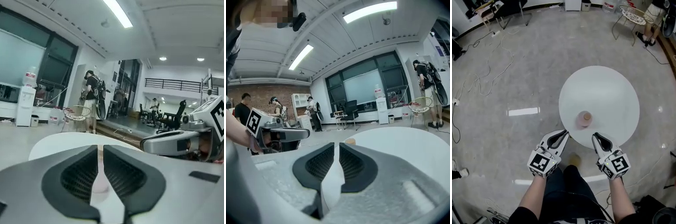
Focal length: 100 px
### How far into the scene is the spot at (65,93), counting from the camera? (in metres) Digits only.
2.70

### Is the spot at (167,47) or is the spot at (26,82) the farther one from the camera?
spot at (167,47)

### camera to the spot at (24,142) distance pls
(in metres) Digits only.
1.14

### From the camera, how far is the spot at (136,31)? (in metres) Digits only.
2.00

